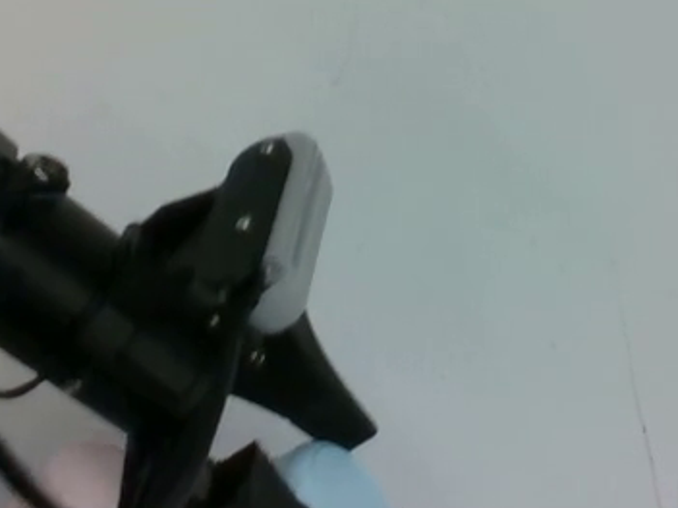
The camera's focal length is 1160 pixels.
lens-to-point at [252, 49] distance	52.0 centimetres
lens-to-point at [254, 26] distance	51.6 centimetres
lens-to-point at [584, 485] distance	48.8 centimetres
lens-to-point at [400, 489] distance	53.4 centimetres
lens-to-point at [576, 340] distance	47.5 centimetres
lens-to-point at [593, 381] distance	47.5 centimetres
distance from camera to the point at [134, 178]	57.0 centimetres
range the point at [593, 381] to the point at [400, 489]	11.1 centimetres
